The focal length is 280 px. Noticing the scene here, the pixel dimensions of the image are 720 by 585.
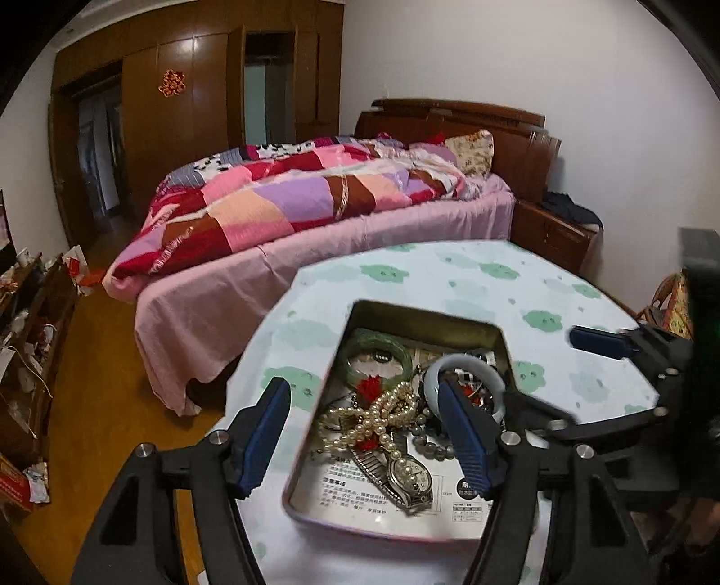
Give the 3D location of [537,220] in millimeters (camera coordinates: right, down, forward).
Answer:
(1025, -527, 1339)

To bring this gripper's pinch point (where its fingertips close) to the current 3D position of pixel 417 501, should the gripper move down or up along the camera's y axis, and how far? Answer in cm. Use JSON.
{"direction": "down", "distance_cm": 8.5}

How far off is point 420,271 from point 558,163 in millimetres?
1799

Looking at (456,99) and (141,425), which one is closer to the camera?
(141,425)

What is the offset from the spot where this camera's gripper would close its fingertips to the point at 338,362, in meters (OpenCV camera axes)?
(-0.020, 0.009, 0.099)

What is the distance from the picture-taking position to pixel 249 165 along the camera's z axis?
958mm

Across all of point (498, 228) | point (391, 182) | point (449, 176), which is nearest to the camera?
point (391, 182)

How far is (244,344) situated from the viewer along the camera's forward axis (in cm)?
80.2

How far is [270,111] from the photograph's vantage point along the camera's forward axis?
2.844m

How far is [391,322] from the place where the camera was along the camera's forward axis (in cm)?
27.1

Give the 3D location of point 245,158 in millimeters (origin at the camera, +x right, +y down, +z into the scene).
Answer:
(-803, -1036, 1561)

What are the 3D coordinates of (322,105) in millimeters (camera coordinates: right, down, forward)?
(-494, -2523, 2711)

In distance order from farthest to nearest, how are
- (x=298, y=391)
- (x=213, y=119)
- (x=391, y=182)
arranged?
(x=213, y=119), (x=391, y=182), (x=298, y=391)

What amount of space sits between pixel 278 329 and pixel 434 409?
0.181 m

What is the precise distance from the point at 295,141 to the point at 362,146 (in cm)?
185.5

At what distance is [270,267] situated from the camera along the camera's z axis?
29.61 inches

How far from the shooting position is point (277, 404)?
0.101 m

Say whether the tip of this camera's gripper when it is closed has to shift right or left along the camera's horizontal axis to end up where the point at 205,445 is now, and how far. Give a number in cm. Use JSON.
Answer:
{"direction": "left", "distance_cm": 4.9}

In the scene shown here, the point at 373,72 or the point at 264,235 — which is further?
the point at 373,72

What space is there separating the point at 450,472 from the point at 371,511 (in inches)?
2.59

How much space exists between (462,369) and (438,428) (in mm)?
57

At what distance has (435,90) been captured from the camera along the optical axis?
1.798 metres

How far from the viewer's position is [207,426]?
30.55 inches

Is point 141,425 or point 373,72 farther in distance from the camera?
point 373,72

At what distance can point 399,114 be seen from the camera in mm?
2077

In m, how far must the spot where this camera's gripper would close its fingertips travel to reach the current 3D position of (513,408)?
0.088

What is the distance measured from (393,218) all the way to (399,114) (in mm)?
1828
